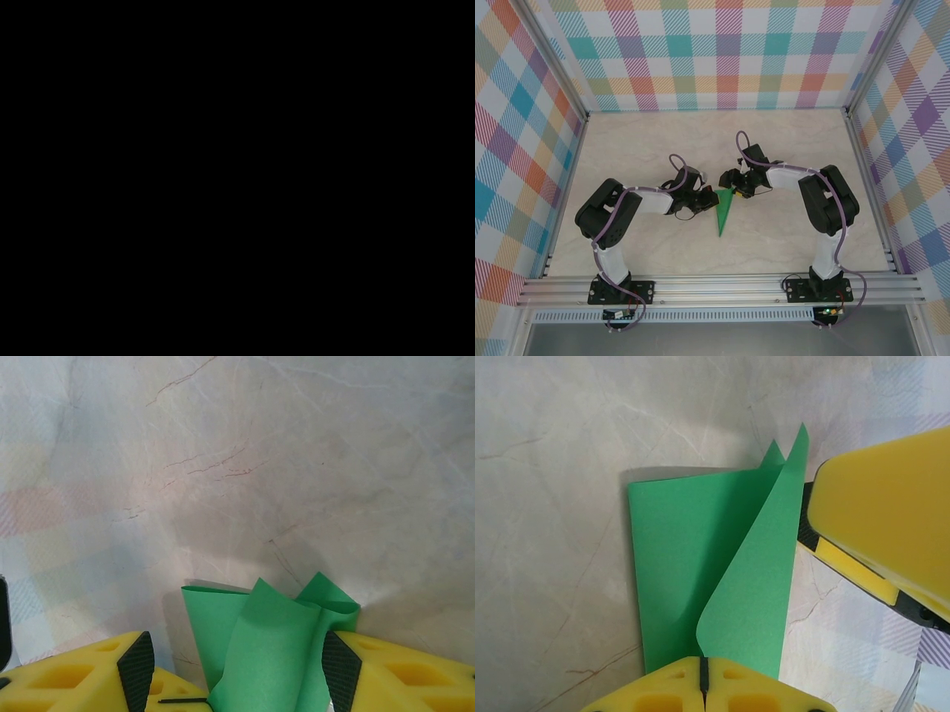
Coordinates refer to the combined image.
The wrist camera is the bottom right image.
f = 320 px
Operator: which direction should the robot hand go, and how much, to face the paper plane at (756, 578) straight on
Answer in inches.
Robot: 0.7 to the right and 0.7 up
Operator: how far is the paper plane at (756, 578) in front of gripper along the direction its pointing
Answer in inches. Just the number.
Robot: 0.9
